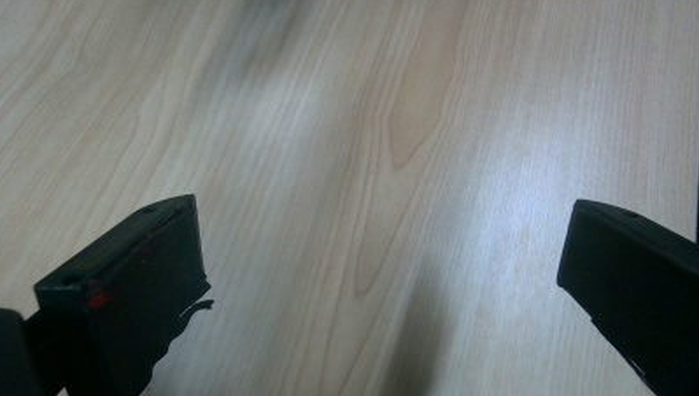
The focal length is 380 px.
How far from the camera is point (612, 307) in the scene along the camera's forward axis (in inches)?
3.01

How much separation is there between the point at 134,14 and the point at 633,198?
0.27m

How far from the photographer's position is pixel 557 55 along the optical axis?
19.2 centimetres

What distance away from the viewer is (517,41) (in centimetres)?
19.5

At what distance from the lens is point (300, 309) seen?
0.510 ft

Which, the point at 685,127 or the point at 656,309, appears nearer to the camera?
the point at 656,309

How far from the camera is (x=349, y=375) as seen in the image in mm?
147

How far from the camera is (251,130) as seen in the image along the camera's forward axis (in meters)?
0.18

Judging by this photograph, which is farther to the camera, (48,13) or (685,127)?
(48,13)

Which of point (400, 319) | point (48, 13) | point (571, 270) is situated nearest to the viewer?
point (571, 270)

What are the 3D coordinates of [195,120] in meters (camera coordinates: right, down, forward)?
(-0.076, -0.038, 0.186)

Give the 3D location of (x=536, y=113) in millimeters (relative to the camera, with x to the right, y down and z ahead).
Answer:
(89, -41, 182)

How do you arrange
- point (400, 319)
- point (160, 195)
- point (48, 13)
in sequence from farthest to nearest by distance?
1. point (48, 13)
2. point (160, 195)
3. point (400, 319)

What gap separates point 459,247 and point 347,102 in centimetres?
8.6

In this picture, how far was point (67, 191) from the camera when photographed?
0.577 ft

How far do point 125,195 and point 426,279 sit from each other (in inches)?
5.56

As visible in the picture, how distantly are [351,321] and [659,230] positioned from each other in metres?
0.11

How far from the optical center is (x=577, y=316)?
0.15m

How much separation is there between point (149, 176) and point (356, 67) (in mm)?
113

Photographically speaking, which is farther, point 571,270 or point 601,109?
point 601,109

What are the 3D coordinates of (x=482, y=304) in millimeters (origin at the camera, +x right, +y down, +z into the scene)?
(54, 43, 154)

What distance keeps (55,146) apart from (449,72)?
198 mm

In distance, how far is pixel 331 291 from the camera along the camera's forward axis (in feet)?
0.52
